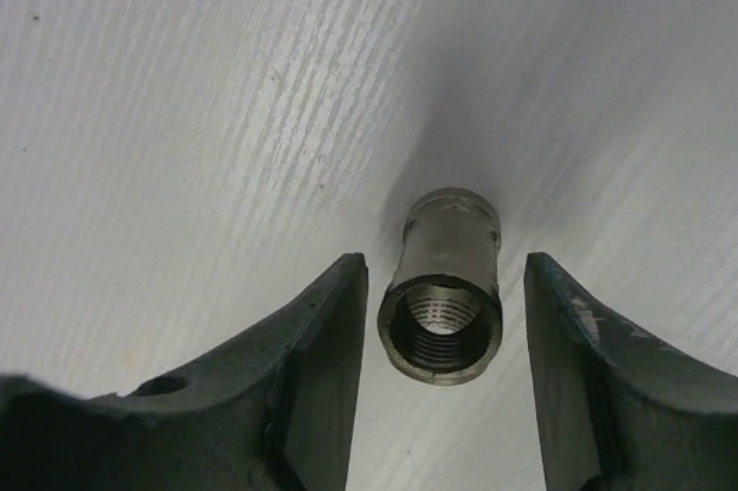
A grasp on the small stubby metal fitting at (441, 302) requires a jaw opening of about 0.023 meters.
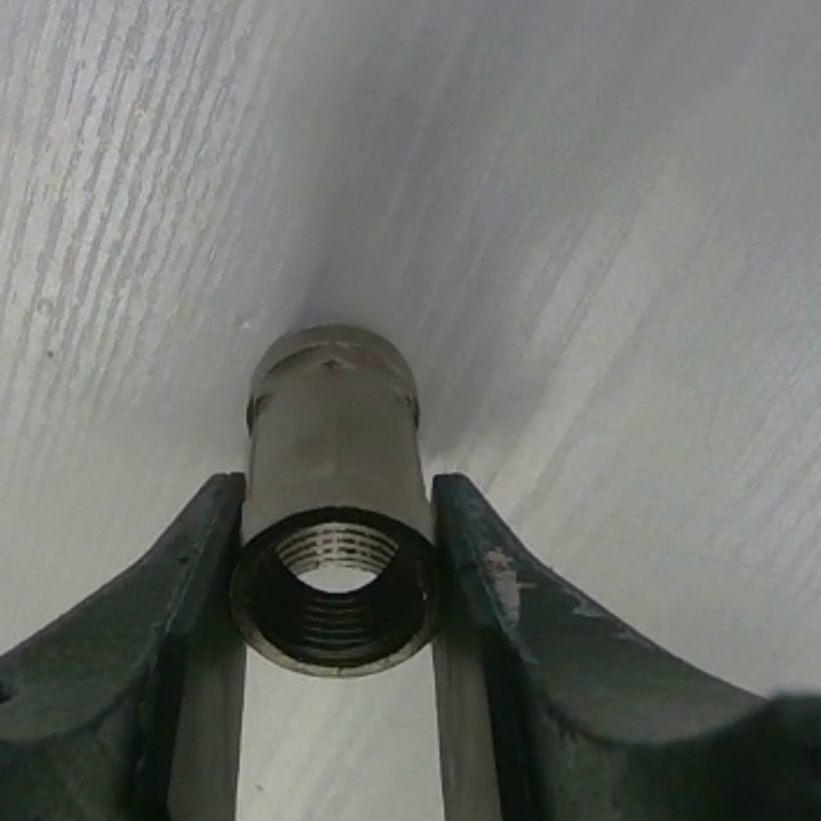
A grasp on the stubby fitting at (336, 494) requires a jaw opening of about 0.022 meters.
